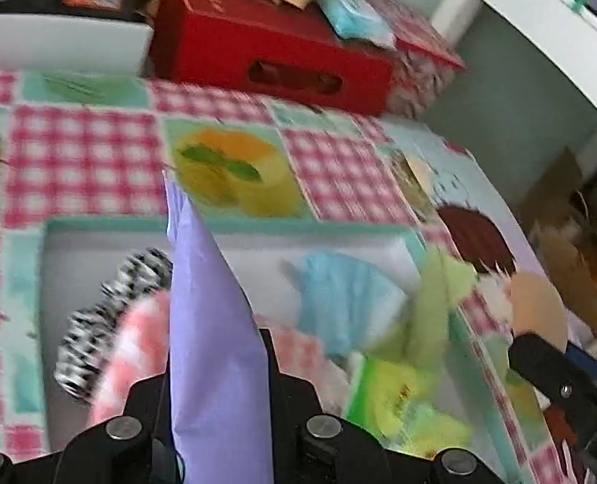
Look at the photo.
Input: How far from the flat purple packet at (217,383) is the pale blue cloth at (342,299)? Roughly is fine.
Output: Approx. 0.22 metres
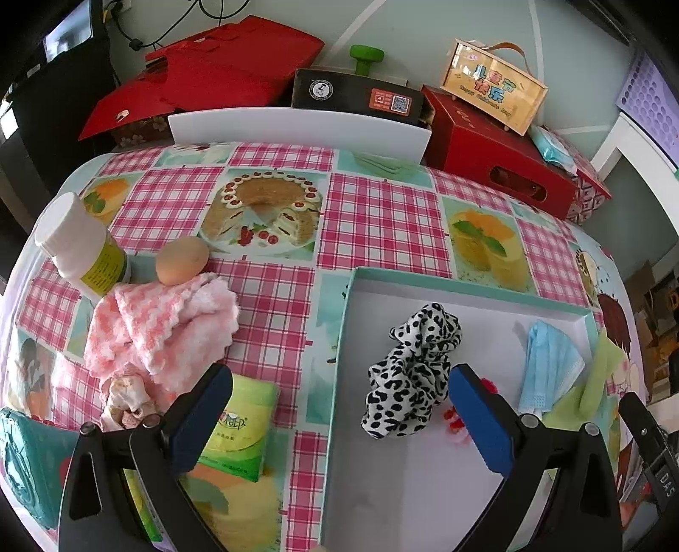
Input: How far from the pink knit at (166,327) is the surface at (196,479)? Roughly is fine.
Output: Approx. 0.11 metres
